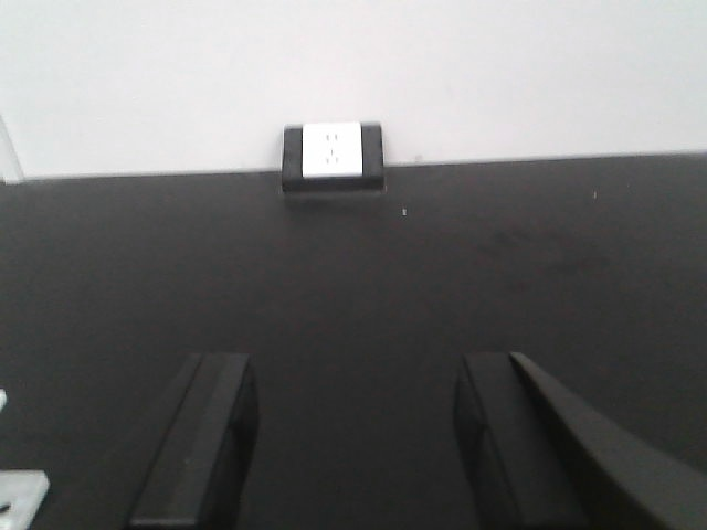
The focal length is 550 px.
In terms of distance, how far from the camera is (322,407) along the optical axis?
0.454 meters

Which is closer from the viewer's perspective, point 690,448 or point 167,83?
point 690,448

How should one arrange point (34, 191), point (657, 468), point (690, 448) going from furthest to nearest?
point (34, 191)
point (690, 448)
point (657, 468)

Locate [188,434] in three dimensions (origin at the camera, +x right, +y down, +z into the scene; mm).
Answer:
(-27, 31, 90)

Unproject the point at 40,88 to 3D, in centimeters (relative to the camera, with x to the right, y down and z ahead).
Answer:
(-44.9, -22.7, 78.9)

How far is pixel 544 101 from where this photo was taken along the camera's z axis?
2.597 feet

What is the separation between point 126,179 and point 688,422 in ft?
2.543

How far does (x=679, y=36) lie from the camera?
741 mm

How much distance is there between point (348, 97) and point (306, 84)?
6.3cm

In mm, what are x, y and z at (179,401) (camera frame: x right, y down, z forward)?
(-31, 28, 99)

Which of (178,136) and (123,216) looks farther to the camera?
(178,136)

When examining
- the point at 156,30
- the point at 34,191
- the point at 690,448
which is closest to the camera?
the point at 690,448

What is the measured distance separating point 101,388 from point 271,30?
1.656 ft

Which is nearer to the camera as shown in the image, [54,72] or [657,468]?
[657,468]

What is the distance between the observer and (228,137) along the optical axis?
2.714 feet

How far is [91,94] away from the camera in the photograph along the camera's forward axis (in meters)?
0.793

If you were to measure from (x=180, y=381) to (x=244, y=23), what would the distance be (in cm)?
72.3

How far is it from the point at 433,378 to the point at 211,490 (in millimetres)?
412

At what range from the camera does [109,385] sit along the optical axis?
0.486 meters

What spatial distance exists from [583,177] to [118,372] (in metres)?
0.642

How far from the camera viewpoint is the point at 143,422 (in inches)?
3.68

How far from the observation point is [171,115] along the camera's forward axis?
0.809 metres

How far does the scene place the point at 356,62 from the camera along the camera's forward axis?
2.510 feet
